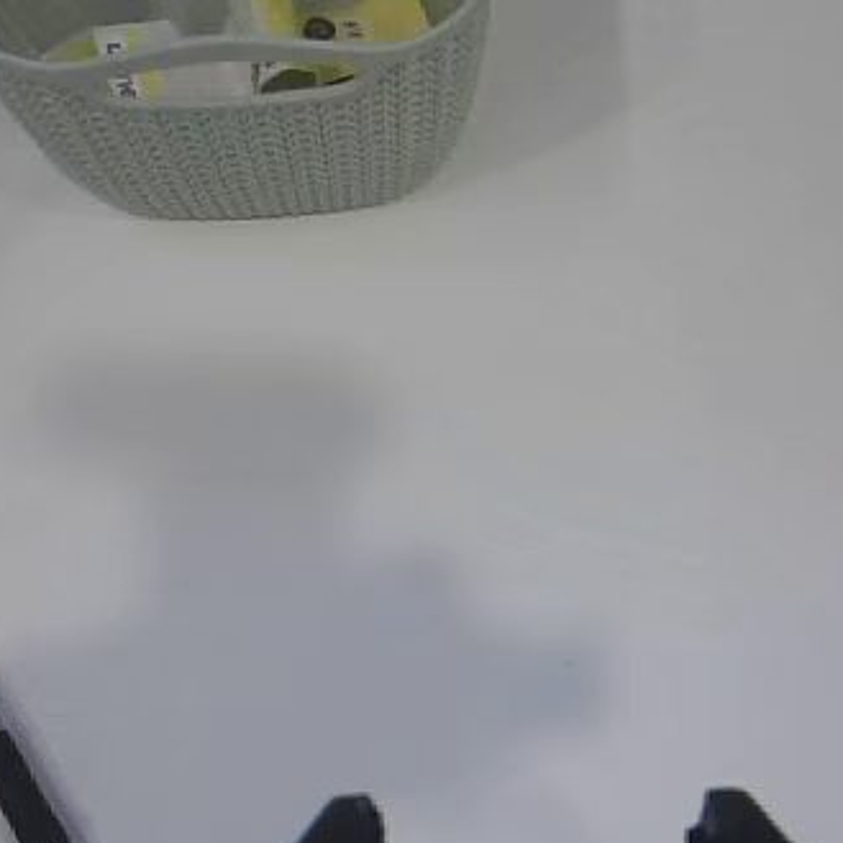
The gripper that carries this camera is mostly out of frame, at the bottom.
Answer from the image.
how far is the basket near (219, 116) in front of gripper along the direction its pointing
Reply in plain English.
Looks like 27 centimetres.
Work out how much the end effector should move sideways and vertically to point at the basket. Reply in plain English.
8 centimetres to the left and 4 centimetres up, roughly.
